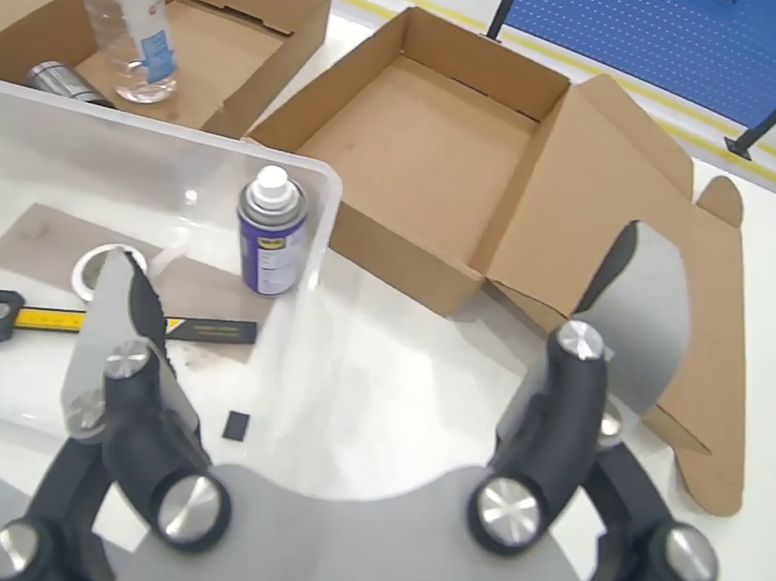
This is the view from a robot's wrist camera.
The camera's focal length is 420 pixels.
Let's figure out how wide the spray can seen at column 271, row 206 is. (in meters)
~0.040 metres
